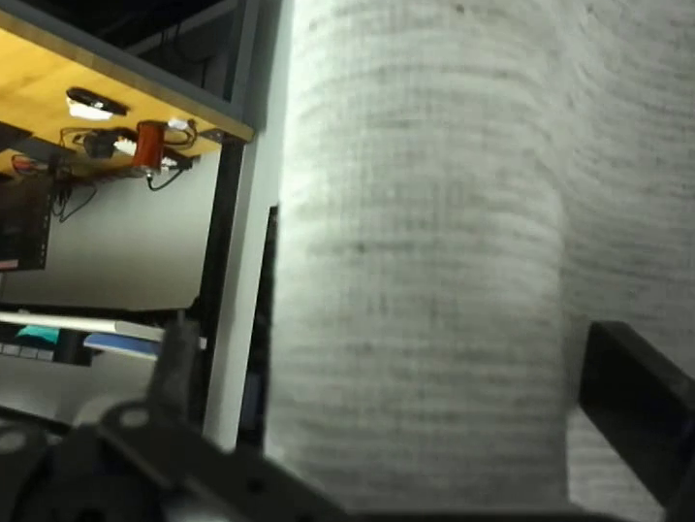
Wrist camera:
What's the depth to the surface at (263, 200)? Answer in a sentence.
From the lens, the surface at (263, 200) is about 2.29 meters away.

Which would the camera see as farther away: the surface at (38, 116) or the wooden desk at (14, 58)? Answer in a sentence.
Between the surface at (38, 116) and the wooden desk at (14, 58), the more distant from the lens is the surface at (38, 116).

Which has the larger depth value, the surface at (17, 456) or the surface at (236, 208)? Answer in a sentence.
Of the pair the surface at (17, 456) and the surface at (236, 208), the one farther out is the surface at (236, 208).

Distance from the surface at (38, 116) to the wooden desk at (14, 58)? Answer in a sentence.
The actual distance between the wooden desk at (14, 58) and the surface at (38, 116) is close to 0.34 meters.

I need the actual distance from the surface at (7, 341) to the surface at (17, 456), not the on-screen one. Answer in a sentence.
The Euclidean distance from the surface at (7, 341) to the surface at (17, 456) measures 2.66 meters.

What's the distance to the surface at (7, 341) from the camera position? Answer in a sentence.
Along the camera's viewing axis, the surface at (7, 341) is 2.47 meters out.

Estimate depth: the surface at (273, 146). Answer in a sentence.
By my estimate, the surface at (273, 146) is 2.33 meters from the camera.

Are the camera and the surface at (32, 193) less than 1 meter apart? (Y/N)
N

